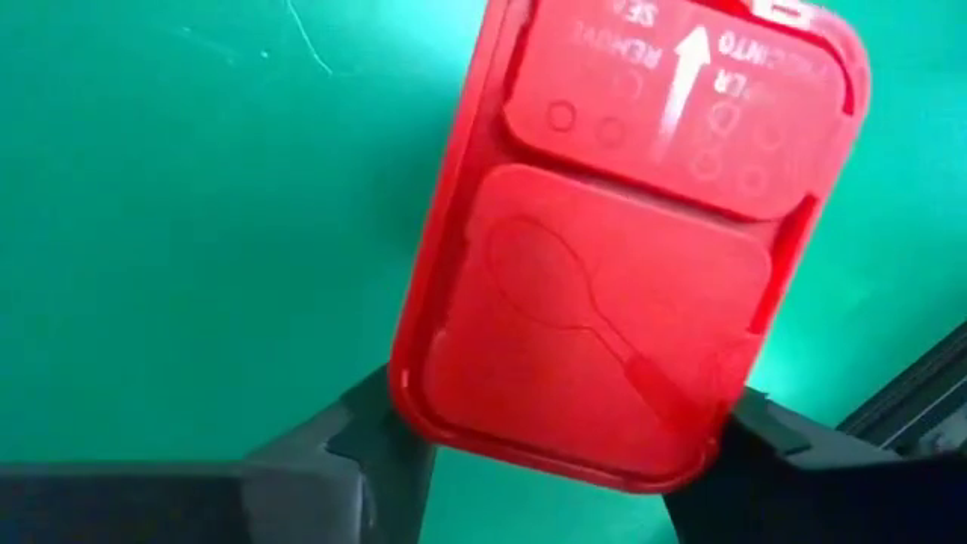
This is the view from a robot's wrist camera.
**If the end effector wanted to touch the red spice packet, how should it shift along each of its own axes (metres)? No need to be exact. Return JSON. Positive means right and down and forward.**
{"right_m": 0.01, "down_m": -0.04, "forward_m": -0.04}

